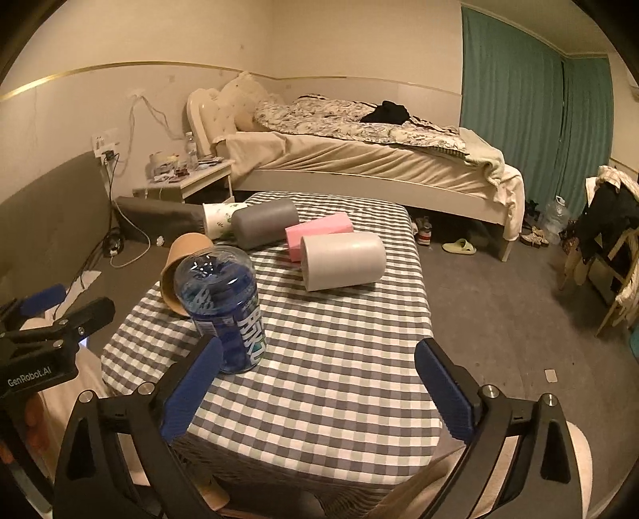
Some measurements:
(1) In the photo, is the beige cup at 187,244 right or left of the white cylinder at 349,258?
Solution: left
(2) In the camera's frame, what displacement brings the white cylinder at 349,258 to where the pink box at 334,224 is? Give left/right, up/down and forward/back. In millimeters, please. Use signs: + is right and up and forward.
Solution: [-14, 51, 58]
